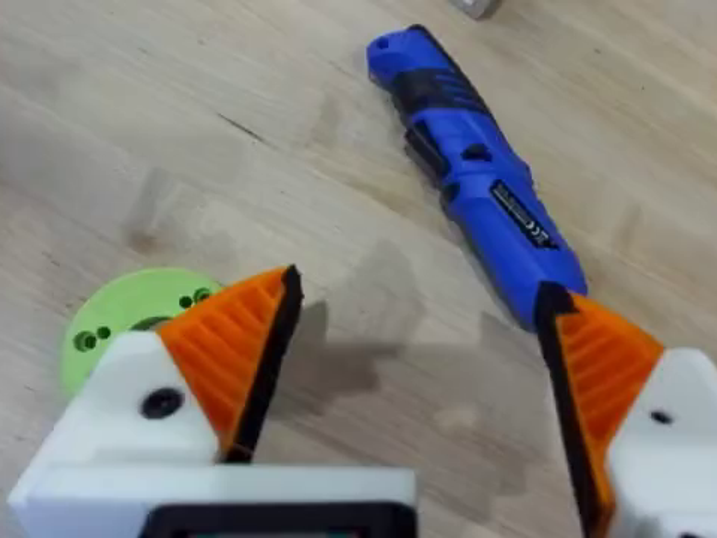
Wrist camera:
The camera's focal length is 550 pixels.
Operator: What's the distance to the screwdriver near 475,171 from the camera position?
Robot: Approx. 29.7 cm
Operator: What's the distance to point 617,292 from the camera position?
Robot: Approx. 33.7 cm
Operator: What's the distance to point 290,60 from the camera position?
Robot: Approx. 33.7 cm
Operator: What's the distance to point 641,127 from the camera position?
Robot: Approx. 36.1 cm
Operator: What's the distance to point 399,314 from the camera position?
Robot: Approx. 31.8 cm
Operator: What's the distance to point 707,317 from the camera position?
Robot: Approx. 34.2 cm
